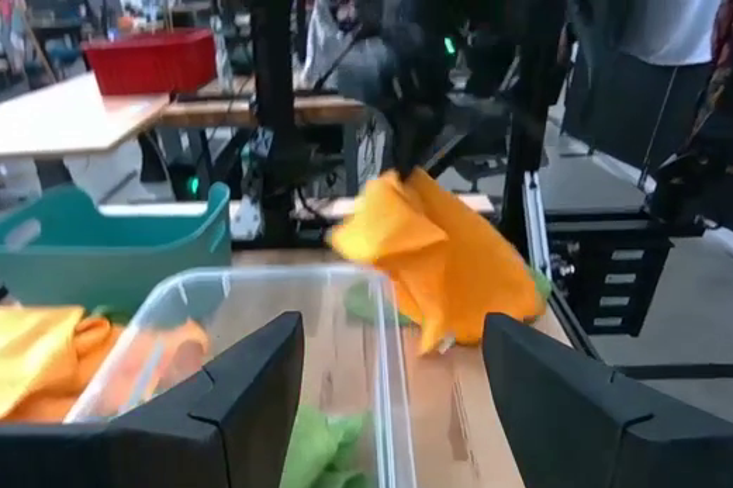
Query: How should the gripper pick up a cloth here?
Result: Pinch a raised fold of the fabric and lift it slowly so it doesn't snag.
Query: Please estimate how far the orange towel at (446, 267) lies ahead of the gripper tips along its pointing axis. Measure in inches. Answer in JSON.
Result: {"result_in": 14.9}
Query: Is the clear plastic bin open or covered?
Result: Open at the top
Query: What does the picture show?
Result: A robot gripper's view of a workspace with orange and green cloths, a clear plastic bin and a teal basket, with other work tables behind.
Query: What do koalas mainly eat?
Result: Koalas mainly eat eucalyptus leaves.
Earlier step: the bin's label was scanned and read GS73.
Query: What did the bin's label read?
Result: The bin's label read GS73.
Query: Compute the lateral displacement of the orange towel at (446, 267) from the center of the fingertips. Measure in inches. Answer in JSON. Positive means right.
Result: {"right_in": 3.5}
